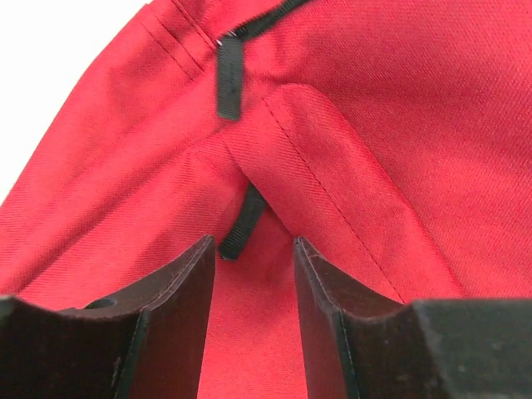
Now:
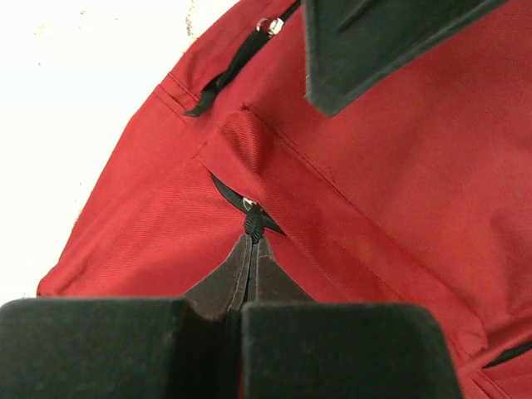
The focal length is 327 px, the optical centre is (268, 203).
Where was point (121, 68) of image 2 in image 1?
[103, 12]
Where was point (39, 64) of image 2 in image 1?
out of view
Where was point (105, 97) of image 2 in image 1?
[69, 62]
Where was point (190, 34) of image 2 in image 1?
out of view
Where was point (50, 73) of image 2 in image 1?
out of view
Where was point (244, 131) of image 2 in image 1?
moved
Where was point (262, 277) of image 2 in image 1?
on the gripper
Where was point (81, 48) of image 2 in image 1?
out of view
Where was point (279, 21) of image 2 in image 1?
moved
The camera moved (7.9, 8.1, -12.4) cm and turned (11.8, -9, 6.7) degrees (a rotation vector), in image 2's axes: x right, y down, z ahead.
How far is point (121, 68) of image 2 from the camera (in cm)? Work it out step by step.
Match in image 1: (103, 12)
Lens distortion: small
Corrected for the turn = (103, 12) rotated by (-11.8, 9, -6.7) degrees = (159, 117)
Shift in y = 117 − 68 = 49 px
Pixels from centre = 117 − 203 = -86 px
Depth = (focal length × move down − pixels from centre × move ahead) / shift = (327 × 8.1 − (-86) × (-12.4)) / 49 = (2648.7 − 1066.4) / 49 = 1582.3 / 49 = 32.3 cm
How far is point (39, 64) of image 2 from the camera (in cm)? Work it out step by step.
Match in image 1: out of view, so can't triangulate
Depth by eye ≈ 34.6 cm
